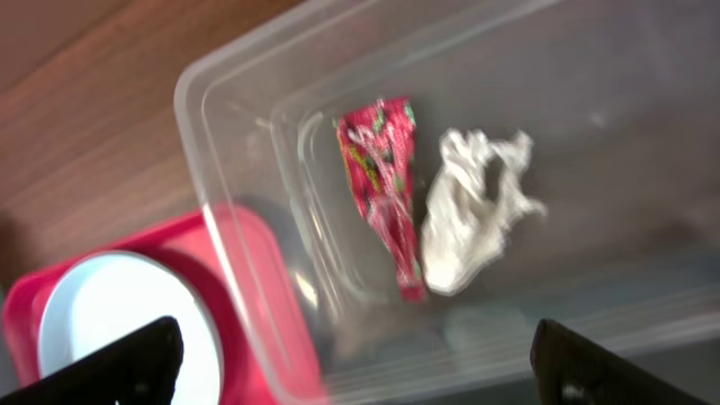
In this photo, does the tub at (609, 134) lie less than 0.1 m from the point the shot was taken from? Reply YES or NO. NO.
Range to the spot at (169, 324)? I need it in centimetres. Depth: 8.9 cm.
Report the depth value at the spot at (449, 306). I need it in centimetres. Approximately 25.6 cm.
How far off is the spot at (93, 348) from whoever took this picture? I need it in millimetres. It's roughly 326 mm from the lens.
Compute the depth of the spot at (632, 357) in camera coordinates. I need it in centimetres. About 23.2 cm.
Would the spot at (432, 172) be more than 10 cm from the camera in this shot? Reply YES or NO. YES.
